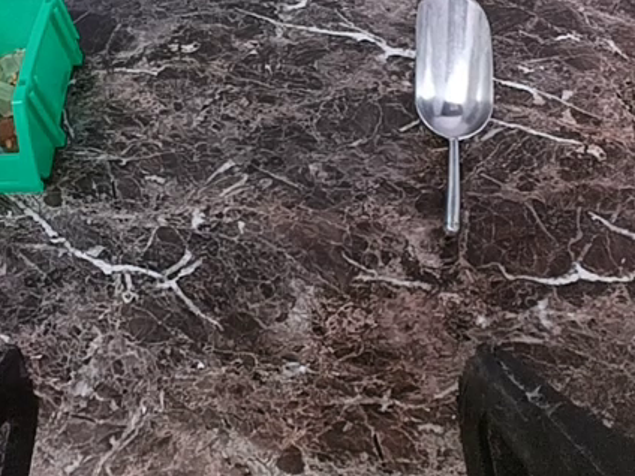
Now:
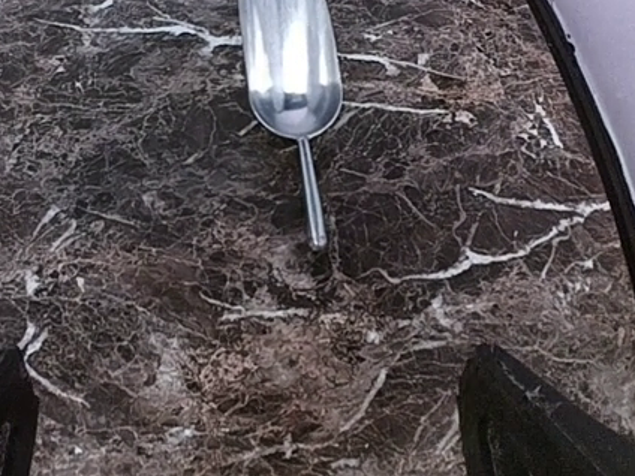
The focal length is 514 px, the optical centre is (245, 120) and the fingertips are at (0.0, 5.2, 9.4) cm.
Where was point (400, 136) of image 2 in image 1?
[536, 157]
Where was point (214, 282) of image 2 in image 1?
[357, 246]
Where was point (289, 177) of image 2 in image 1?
[437, 172]
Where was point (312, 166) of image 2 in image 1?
[458, 164]
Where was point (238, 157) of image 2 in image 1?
[396, 149]
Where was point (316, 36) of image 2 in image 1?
[478, 57]
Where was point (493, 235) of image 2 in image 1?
[603, 257]
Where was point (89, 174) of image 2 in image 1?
[266, 140]
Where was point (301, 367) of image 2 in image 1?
[414, 333]
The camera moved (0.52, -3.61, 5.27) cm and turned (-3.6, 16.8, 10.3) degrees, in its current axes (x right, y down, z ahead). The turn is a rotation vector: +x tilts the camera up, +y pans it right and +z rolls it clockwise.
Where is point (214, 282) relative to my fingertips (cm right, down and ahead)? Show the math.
Match in image 1: (357, 246)
Lens distortion: small
With the camera's turn undone = (357, 246) rotated by (3.6, -16.8, -10.3) degrees = (222, 202)
Shift in y = 202 - 282 = -80 px
Pixels from centre = 202 - 120 = 82 px
Depth = (focal length * move down - pixels from centre * move ahead) / shift = (514 * (-3.61) - 82 * 5.27) / (-80) = (-1855.54 - 432.14) / (-80) = -2287.68 / (-80) = 28.6 cm
Right of the camera: about -1.7 cm
Down from the camera: about 9.3 cm
Offset = (right, down, depth) - fingertips = (-1.7, 9.3, 28.6) - (0.0, 5.2, 9.4) = (-1.7, 4.1, 19.2) cm
Between the fingers? no
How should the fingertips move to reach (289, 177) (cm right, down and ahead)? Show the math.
Match in image 1: (437, 172)
Lens distortion: small
With the camera's turn undone = (437, 172) rotated by (3.6, -16.8, -10.3) degrees = (281, 117)
Shift in y = 117 - 177 = -60 px
Pixels from centre = 117 - 120 = -3 px
Depth = (focal length * move down - pixels from centre * move ahead) / shift = (514 * (-3.61) - (-3) * 5.27) / (-60) = (-1855.54 - (-15.81)) / (-60) = -1839.73 / (-60) = 30.7 cm
Right of the camera = (x - centre x) * depth / focal length = (289 - 245) * 30.7 / 514 = 2.6 cm
Down from the camera = (y - centre y) * depth / focal length = (177 - 120) * 30.7 / 514 = 3.4 cm
Offset = (right, down, depth) - fingertips = (2.6, 3.4, 30.7) - (0.0, 5.2, 9.4) = (2.6, -1.8, 21.3) cm
Between the fingers? no
